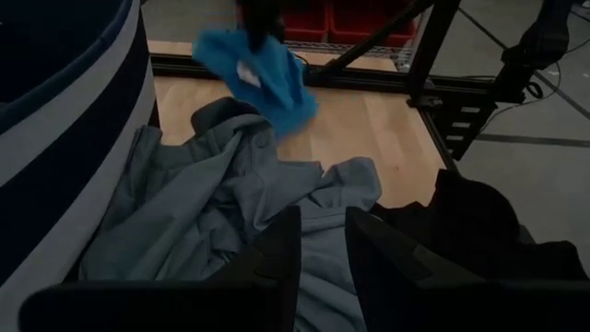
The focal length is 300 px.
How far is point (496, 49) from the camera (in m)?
2.884
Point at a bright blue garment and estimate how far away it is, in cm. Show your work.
Pixel: (283, 101)
Opposite edges: (216, 30), (309, 118)
Apparent size = √((309 - 216)² + (118 - 30)²) = 128 px
Actual size ≈ 22.4 cm
Depth = focal length × actual size / apparent size = 300 × 22.4 / 128 = 52.5 cm
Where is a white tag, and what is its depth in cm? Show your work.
Pixel: (246, 75)
Opposite edges: (237, 66), (260, 86)
Apparent size = √((260 - 237)² + (86 - 66)²) = 30 px
Actual size ≈ 4.5 cm
Depth = focal length × actual size / apparent size = 300 × 4.5 / 30 = 45.0 cm
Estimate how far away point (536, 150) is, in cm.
188.3
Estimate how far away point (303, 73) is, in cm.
69.5
